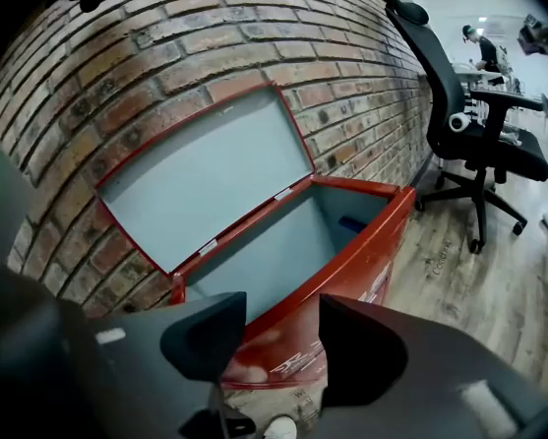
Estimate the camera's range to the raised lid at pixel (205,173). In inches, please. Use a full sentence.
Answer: Relative to the camera, the raised lid at pixel (205,173) sits at a depth of 9.4 inches.
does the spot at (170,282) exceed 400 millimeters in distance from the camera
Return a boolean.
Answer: false
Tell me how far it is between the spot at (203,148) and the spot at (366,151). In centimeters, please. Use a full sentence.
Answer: The distance separating the spot at (203,148) and the spot at (366,151) is roughly 49.8 centimeters.
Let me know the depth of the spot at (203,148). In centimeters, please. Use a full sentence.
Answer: Along the camera's viewing axis, the spot at (203,148) is 23.0 centimeters out.
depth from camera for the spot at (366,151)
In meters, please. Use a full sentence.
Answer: From where the picture was taken, the spot at (366,151) is about 0.434 meters away.
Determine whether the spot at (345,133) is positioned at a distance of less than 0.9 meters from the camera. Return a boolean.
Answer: true
